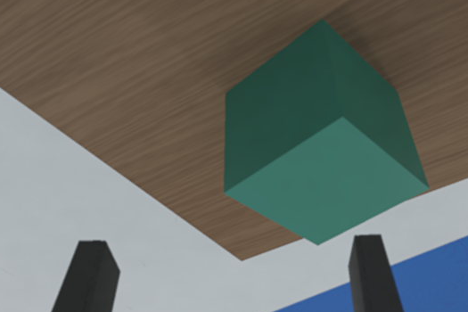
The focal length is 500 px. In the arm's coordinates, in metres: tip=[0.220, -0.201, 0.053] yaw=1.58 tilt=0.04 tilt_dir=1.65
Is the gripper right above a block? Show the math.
Block: pixel (318, 139)
Where the gripper would land: (233, 26)
Error right in the image ~ 0.027 m
Error up in the image ~ -0.007 m
Image right, in the arm's axes = (cos(yaw), sin(yaw)) = (cos(1.58), sin(1.58)) = (-0.009, 1.000)
Image up, in the arm's axes = (-sin(yaw), cos(yaw)) = (-1.000, -0.009)
Move = error right * image right + error up * image up = 0.027 * (-0.009, 1.000) + (-0.007) * (-1.000, -0.009) = (0.007, 0.027) m
New position = tip + move = (0.220, -0.201) + (0.007, 0.027) = (0.227, -0.174) m
Distance to move = sqrt(0.007**2 + 0.027**2) = 0.028 m
Lined up (within 0.02 m)? 0.028 >= 0.02, so no
